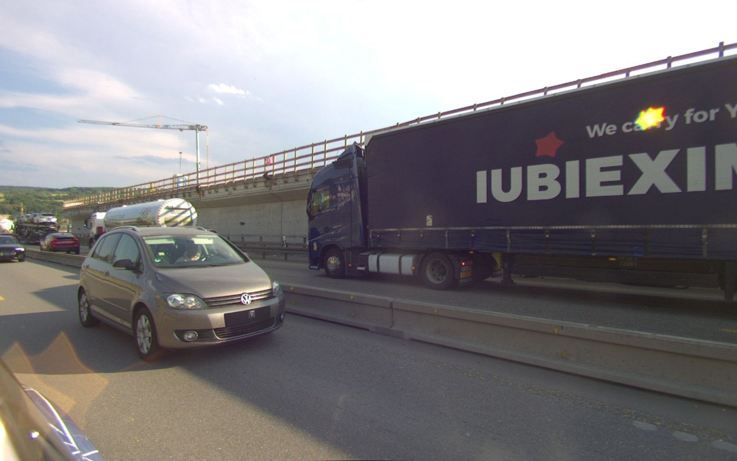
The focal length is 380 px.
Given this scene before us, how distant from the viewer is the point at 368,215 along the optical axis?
10.7m

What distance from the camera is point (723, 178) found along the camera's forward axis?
593cm

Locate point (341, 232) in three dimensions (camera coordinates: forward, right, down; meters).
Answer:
(11.44, -0.65, 0.11)

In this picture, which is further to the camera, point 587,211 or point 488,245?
point 488,245

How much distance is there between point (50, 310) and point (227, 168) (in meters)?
22.3

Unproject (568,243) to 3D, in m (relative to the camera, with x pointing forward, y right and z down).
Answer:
(7.33, 3.94, 0.27)

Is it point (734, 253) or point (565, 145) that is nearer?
point (734, 253)

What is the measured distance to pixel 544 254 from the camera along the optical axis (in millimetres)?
7760

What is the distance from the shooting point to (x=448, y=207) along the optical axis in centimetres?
899

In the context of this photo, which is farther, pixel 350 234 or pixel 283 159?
pixel 283 159

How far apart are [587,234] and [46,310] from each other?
34.7 feet

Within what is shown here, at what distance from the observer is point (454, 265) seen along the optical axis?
931 cm

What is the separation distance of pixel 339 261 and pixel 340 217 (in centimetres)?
130

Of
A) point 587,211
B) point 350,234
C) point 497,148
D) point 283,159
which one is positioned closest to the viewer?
point 587,211

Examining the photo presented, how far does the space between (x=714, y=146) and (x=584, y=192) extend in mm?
1884

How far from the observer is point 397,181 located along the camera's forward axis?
9994mm

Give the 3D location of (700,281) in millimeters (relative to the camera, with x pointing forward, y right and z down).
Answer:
(6064, 5343, 808)

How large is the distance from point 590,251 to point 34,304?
11445mm

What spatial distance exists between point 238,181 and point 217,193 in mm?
3261

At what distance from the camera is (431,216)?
933 cm

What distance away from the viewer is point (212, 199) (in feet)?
99.4

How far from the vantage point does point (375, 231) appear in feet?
34.4

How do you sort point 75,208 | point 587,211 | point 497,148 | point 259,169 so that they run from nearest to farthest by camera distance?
point 587,211
point 497,148
point 259,169
point 75,208
